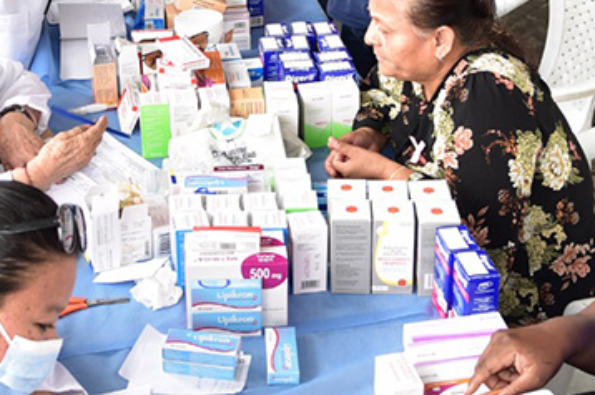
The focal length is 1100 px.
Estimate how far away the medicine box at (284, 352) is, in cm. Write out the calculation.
Edge pixels: (280, 327), (283, 385)
Physical span ≈ 11.0 cm
Apparent span = √((283 − 280)² + (385 − 327)²) = 58 px
Depth = focal length × physical span ÷ apparent span = 1100 × 11.0 ÷ 58 = 208.6 cm
